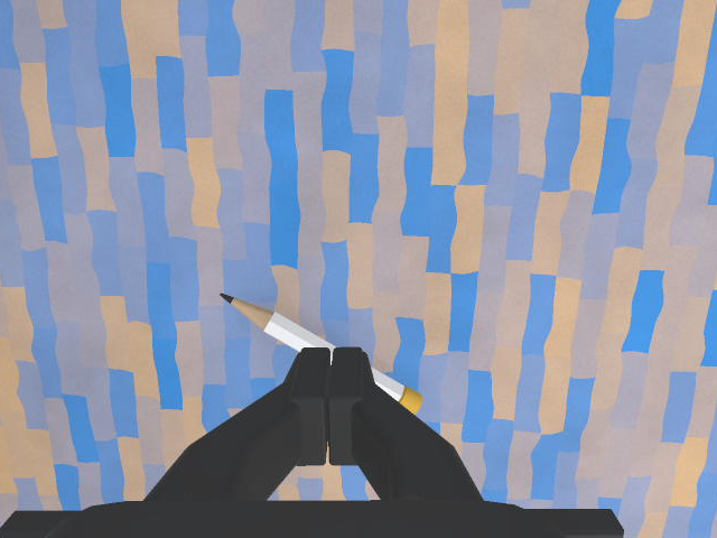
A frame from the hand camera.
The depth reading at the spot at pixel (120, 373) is 0.23 m.
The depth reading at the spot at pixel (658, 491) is 0.24 m.
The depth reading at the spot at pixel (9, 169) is 0.21 m.
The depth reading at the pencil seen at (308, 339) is 0.22 m.
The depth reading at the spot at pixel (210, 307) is 0.22 m.
